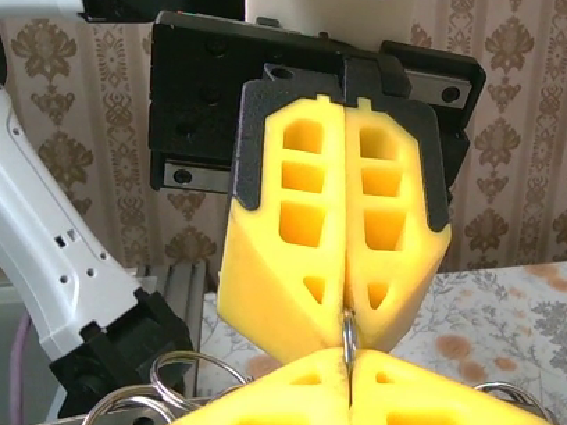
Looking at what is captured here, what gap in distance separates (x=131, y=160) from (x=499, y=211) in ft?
1.689

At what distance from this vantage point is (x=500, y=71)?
679mm

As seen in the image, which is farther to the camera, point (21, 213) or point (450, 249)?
point (450, 249)

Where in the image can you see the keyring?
(350, 334)

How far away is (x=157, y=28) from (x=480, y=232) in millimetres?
723

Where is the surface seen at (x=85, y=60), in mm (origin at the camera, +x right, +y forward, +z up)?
(-227, 638, 176)

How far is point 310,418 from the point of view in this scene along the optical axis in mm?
72

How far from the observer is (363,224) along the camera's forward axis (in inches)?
4.66

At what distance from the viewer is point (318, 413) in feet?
0.236

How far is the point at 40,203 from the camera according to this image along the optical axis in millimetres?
392

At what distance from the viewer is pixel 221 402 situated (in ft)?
0.252

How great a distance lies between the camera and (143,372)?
0.397m

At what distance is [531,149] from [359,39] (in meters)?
0.663

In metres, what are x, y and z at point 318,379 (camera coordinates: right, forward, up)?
(0.005, 0.083, -0.025)

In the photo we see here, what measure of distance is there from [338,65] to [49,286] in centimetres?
30.3

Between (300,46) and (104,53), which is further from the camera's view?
(104,53)

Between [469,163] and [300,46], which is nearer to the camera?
[300,46]

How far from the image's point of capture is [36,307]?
0.391 m
